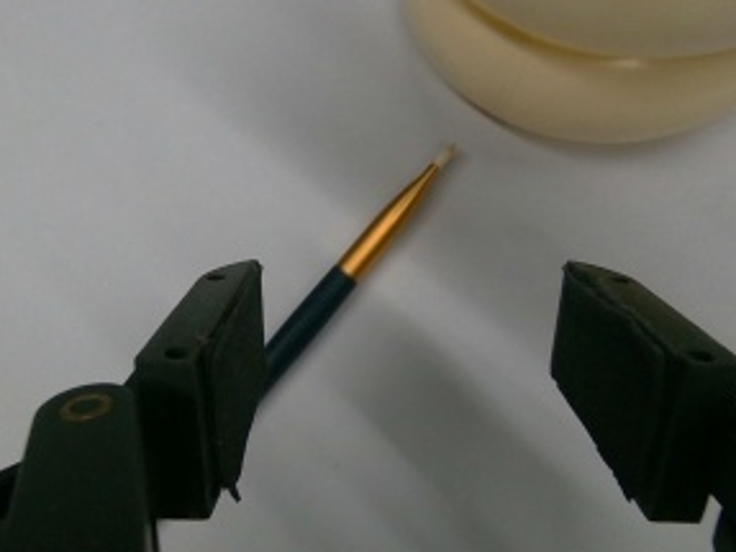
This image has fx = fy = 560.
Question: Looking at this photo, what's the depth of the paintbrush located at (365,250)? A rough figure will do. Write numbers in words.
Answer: Fourteen centimetres.

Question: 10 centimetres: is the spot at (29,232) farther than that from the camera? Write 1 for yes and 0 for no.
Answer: 1

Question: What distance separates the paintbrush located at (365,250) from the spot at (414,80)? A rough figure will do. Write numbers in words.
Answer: Five centimetres.

